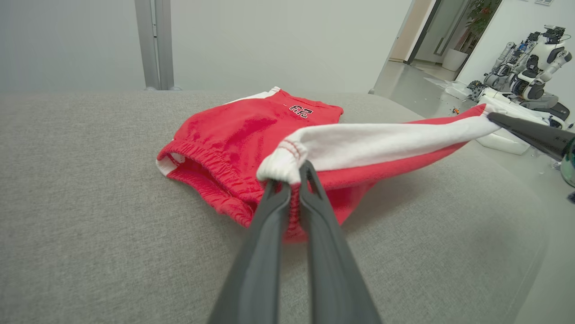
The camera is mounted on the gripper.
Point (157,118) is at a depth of 0.275 metres.
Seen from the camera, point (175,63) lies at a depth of 0.615 metres.
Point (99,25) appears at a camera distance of 0.483 metres.
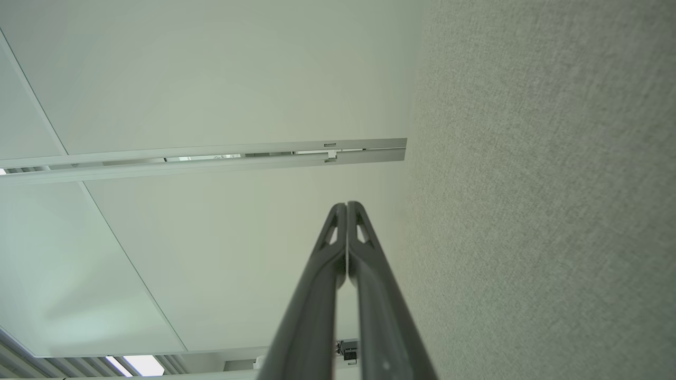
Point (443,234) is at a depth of 0.273 metres.
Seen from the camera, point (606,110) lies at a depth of 0.112 metres.
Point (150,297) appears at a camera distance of 1.056 metres.
